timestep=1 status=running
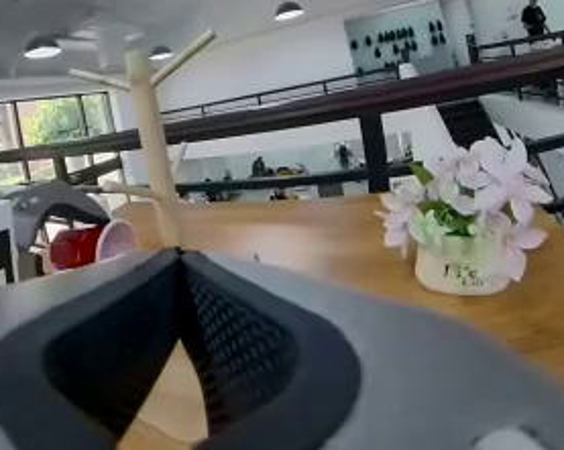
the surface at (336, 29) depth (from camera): 18 ft
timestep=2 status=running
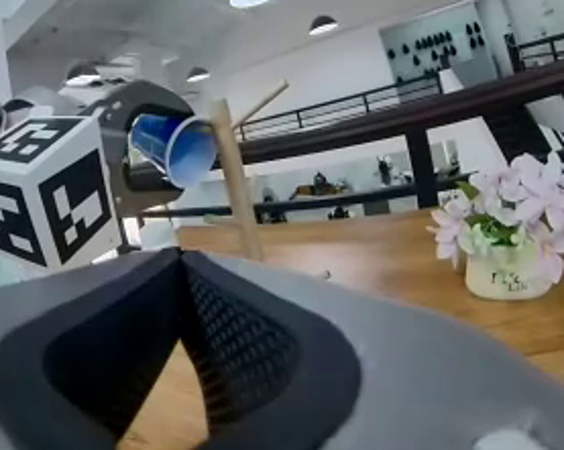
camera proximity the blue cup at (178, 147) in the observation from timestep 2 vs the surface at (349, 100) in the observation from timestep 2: the blue cup at (178, 147) in the observation from timestep 2
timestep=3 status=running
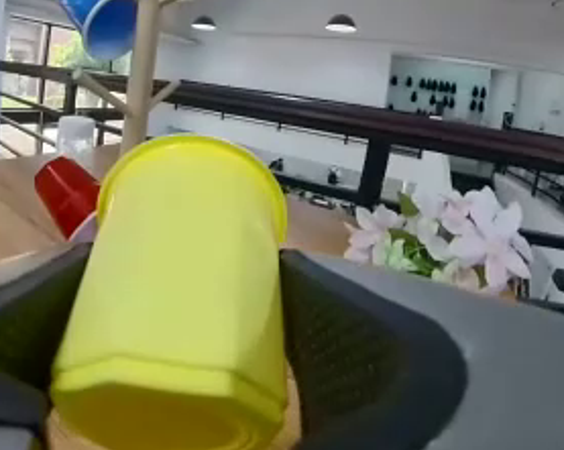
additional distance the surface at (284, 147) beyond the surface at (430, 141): 20 ft
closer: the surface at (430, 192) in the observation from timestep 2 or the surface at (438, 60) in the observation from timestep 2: the surface at (430, 192) in the observation from timestep 2
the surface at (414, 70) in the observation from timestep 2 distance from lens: 22 ft
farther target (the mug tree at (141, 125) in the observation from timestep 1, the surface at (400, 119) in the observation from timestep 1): the surface at (400, 119) in the observation from timestep 1
